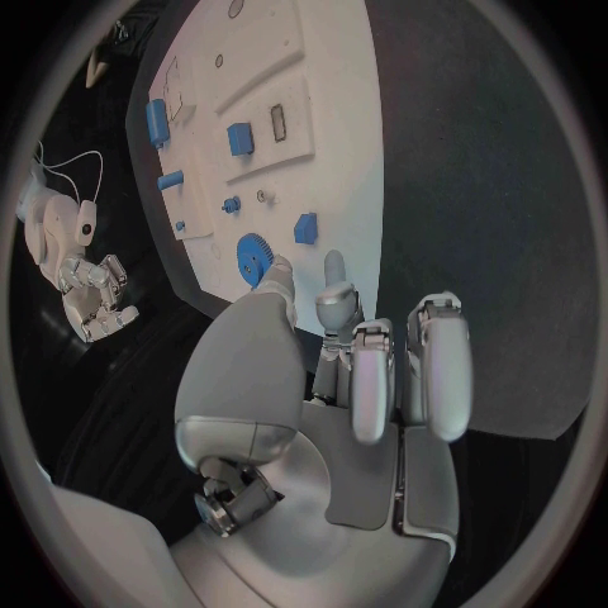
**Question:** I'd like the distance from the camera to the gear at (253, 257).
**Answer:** 7 in.

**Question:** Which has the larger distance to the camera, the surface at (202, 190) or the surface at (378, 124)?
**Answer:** The surface at (202, 190).

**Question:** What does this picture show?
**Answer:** It shows a robot hand close to a white board with blue shapes and gears on it, with a second robot hand off to the left.

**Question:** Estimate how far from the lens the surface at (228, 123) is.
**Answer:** 5 in.

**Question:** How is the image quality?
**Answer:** The picture is a little soft and hazy, with dark, rounded edges from a wide-angle lens.

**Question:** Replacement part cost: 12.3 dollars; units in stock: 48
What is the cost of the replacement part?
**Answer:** 12.3 dollars

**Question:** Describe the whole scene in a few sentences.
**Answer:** A grey and silver robot hand reaches over a white board holding several blue pieces, including a toothed gear, blocks and cylinders. The board has some cut-outs and raised panels and sits on a dark surface. Another robot hand, white and silver, is visible on the left.

